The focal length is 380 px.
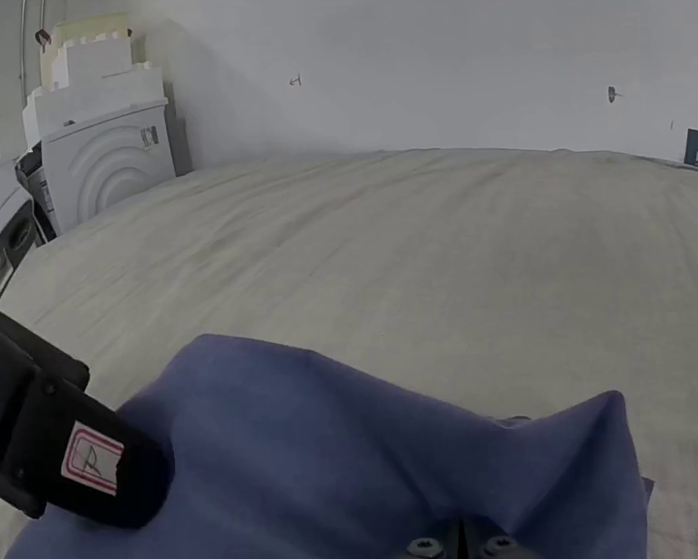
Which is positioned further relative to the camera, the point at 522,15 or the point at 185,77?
the point at 185,77

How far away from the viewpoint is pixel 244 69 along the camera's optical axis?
1.32 m

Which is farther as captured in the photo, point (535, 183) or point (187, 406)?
point (535, 183)

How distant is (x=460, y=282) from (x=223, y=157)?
150.7cm

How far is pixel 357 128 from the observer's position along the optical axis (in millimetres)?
1201

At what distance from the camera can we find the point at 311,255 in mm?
349

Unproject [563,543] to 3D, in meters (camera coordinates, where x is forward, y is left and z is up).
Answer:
(0.085, -0.062, -0.081)

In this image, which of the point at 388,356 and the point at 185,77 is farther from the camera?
the point at 185,77

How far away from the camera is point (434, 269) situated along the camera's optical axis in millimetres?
281

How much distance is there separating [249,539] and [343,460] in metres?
0.05

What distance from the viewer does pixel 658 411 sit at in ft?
0.40

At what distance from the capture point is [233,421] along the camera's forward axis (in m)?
0.15

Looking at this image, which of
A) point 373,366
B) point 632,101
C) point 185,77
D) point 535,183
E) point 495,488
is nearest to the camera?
point 495,488

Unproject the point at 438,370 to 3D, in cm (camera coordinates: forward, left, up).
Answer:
(18.5, -4.4, -4.5)

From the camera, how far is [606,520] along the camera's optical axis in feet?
0.27

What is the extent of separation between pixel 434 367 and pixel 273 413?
3.28 inches

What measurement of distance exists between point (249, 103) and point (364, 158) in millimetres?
729

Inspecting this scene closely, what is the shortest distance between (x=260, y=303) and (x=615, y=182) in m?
0.52

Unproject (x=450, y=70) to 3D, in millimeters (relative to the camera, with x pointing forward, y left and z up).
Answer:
(984, -242, 602)

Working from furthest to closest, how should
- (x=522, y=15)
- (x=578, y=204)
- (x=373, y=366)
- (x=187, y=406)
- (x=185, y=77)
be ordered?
(x=185, y=77) > (x=522, y=15) > (x=578, y=204) > (x=373, y=366) > (x=187, y=406)

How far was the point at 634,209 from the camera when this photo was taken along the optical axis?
35.4 cm

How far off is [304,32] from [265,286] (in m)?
1.18

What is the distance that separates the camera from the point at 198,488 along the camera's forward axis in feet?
0.46
